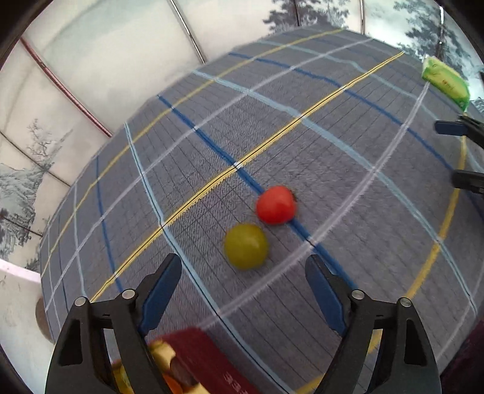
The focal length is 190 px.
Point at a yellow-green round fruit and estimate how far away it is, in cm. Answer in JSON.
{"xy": [246, 246], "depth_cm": 13.2}
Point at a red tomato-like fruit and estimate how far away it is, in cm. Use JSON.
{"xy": [276, 204], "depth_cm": 14.3}
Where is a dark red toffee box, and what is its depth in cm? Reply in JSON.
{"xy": [209, 361], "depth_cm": 10.6}
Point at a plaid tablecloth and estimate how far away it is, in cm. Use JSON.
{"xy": [302, 145], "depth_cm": 18.9}
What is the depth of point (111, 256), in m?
0.203
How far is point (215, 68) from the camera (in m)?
0.330
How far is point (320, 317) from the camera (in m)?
0.121
